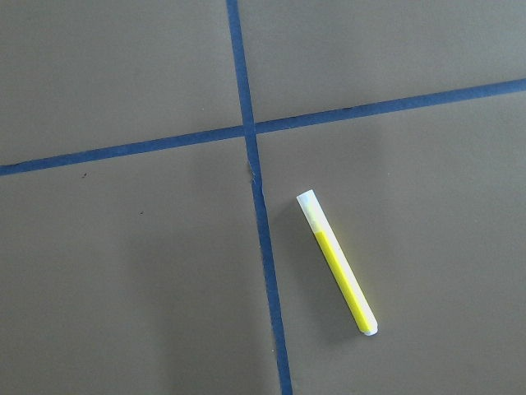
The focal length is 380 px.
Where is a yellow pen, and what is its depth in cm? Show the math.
Location: (338, 262)
Edge pixels: (304, 192), (372, 334)
Apparent size = √((372 - 304)² + (334 - 192)²) = 157 px
Actual size ≈ 13.3 cm
Depth = focal length × actual size / apparent size = 380 × 13.3 / 157 = 32.2 cm
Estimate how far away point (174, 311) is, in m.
0.346
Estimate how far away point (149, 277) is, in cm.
34.9
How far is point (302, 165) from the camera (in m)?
0.339
